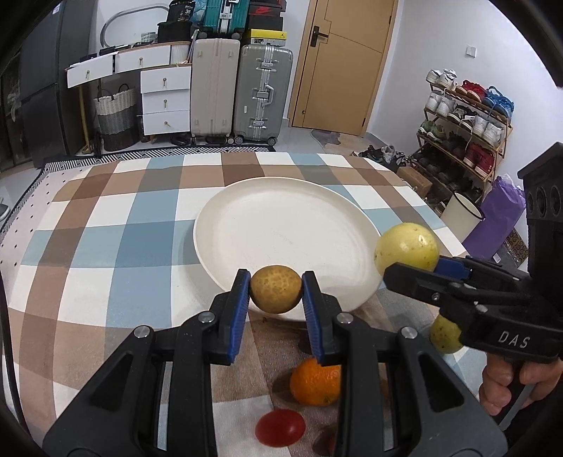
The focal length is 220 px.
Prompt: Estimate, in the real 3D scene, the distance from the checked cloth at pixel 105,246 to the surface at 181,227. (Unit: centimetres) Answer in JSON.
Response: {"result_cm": 11.1}

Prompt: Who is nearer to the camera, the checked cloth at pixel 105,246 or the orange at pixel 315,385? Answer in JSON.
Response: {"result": "orange"}

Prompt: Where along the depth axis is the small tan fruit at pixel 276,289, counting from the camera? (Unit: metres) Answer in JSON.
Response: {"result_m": 0.111}

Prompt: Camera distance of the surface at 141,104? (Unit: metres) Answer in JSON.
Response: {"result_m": 1.250}

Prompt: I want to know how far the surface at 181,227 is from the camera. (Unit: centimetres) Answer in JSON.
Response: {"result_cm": 26.5}

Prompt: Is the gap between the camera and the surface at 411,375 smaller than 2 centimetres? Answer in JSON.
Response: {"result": false}

